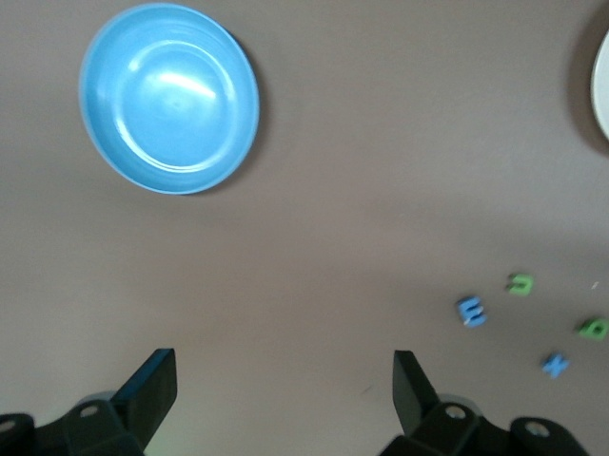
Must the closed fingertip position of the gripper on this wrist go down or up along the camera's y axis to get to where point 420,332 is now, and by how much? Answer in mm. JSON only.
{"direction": "down", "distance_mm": 69}

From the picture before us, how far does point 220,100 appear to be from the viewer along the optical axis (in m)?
0.417

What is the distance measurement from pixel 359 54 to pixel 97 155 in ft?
1.085

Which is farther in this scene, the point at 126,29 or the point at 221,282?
the point at 221,282

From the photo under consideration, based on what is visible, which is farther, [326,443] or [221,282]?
[326,443]

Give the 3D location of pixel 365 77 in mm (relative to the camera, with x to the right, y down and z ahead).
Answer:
(65, -172, 408)

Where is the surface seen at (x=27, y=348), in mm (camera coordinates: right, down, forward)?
(-397, 165, 518)

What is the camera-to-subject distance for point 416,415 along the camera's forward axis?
0.118m

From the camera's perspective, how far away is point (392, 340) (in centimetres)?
48.8

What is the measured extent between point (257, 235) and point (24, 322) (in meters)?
0.356

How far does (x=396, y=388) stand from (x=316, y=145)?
1.075 ft

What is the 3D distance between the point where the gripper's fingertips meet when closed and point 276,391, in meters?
0.389

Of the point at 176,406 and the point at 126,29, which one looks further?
the point at 176,406

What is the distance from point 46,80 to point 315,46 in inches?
12.41

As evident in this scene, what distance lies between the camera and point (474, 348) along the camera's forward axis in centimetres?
48.6

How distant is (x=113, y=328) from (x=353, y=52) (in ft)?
1.535

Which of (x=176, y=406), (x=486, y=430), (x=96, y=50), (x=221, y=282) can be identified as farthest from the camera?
(x=176, y=406)

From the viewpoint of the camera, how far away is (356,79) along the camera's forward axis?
409 millimetres

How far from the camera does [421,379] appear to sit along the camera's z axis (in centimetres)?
12.4

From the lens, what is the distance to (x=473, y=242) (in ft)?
1.477

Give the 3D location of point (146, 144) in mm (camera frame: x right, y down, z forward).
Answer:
(-191, -103, 434)

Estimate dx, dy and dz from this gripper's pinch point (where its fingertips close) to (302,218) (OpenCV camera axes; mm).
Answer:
(4, -79, 288)

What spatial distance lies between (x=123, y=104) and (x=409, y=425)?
443 millimetres

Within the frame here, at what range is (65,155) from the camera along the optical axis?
0.447 meters

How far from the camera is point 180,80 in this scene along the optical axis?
1.359 ft

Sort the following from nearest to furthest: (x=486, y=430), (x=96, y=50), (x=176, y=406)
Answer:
(x=486, y=430)
(x=96, y=50)
(x=176, y=406)

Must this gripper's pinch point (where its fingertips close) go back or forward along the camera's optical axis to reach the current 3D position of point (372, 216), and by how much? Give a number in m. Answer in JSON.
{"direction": "forward", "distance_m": 0.283}
